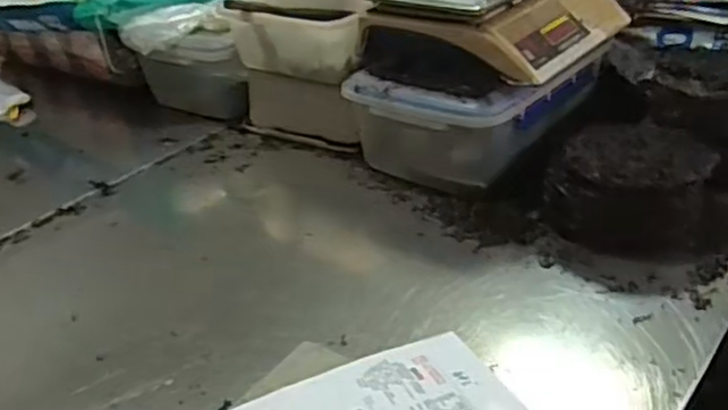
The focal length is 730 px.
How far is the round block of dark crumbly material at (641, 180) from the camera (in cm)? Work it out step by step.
Opposite edges: (543, 179), (710, 179)
Real span ≈ 23.7 cm
Span in the image = 710 − 543 = 167 px
Depth = focal length × real span ÷ span in the image = 730 × 23.7 ÷ 167 = 103.6 cm
